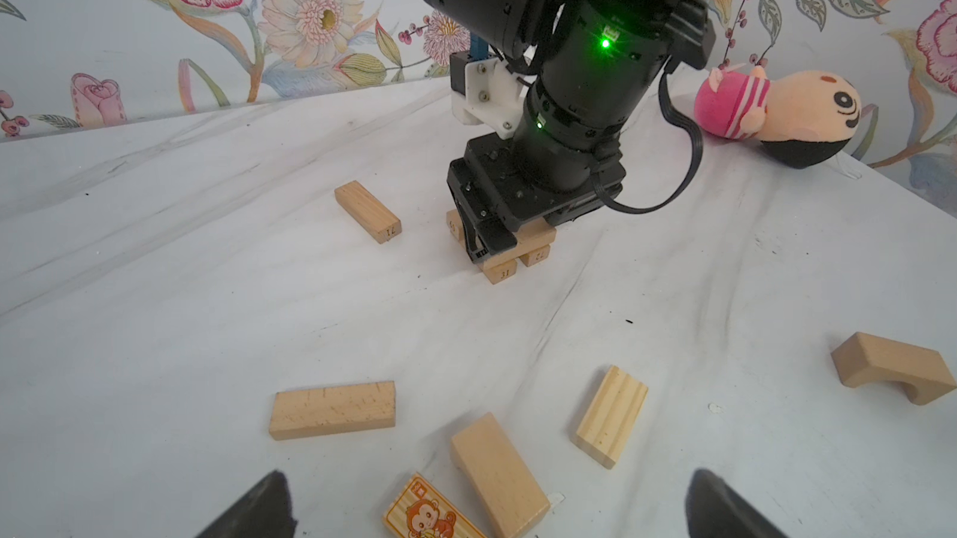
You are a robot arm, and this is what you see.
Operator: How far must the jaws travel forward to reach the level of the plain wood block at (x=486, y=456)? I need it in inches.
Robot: 3.9 in.
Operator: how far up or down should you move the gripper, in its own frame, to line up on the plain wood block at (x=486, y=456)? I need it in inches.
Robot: Down: 4.3 in.
